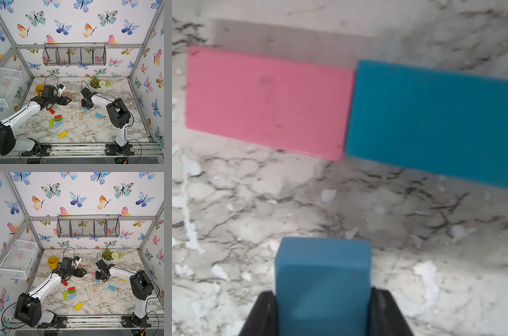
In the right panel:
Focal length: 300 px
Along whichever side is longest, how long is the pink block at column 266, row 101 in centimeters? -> The true length of the pink block at column 266, row 101, not its pixel size, is 5.9 centimetres.
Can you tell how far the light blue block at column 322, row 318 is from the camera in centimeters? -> The light blue block at column 322, row 318 sits 9.1 centimetres from the camera.
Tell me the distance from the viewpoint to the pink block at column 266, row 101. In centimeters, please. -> The image puts the pink block at column 266, row 101 at a depth of 10.2 centimetres.
